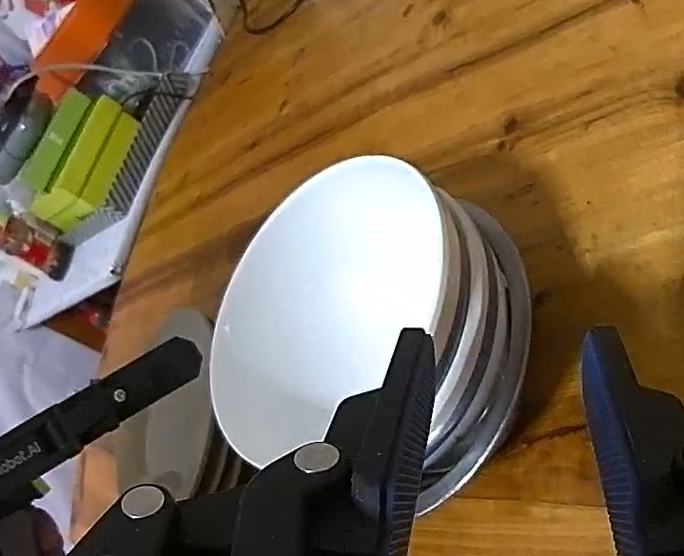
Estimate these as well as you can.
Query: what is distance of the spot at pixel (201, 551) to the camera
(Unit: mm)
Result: ~77 millimeters
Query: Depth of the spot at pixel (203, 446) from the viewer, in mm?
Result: ~308 millimeters
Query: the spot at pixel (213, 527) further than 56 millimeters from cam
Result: yes
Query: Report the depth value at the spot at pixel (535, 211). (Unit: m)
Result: ~0.237 meters
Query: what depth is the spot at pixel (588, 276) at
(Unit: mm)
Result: ~205 millimeters
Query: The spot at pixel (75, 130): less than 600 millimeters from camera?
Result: no
